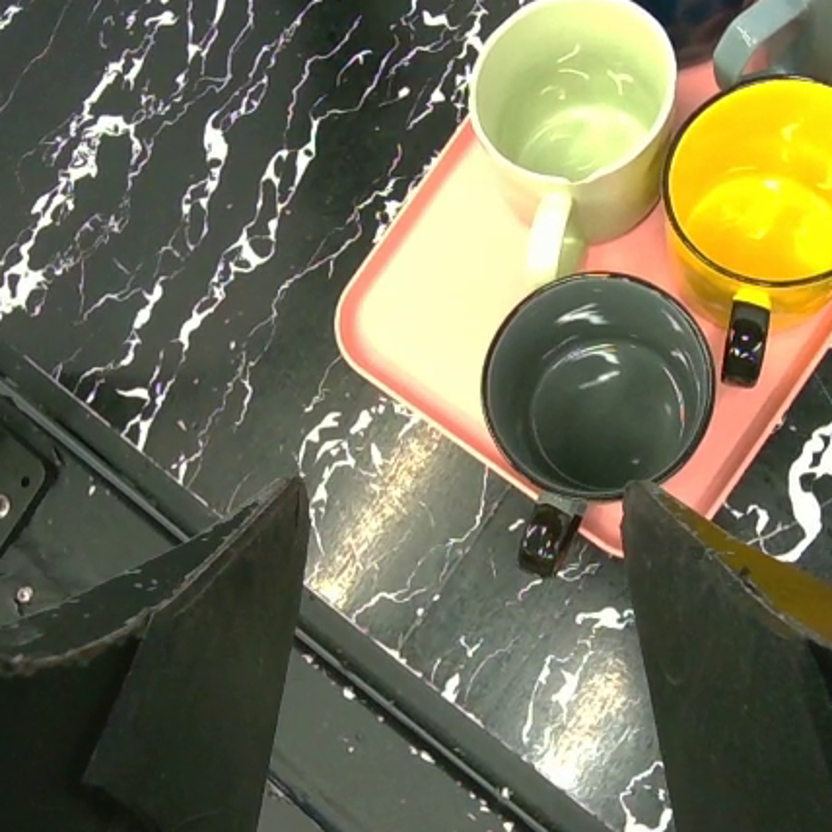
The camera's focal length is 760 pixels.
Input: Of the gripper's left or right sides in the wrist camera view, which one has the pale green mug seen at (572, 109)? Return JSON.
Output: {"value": "right"}
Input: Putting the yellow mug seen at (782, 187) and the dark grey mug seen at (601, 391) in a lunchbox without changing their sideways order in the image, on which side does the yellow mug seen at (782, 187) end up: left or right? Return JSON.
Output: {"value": "right"}
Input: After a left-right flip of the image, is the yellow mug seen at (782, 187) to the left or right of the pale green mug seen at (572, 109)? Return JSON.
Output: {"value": "left"}
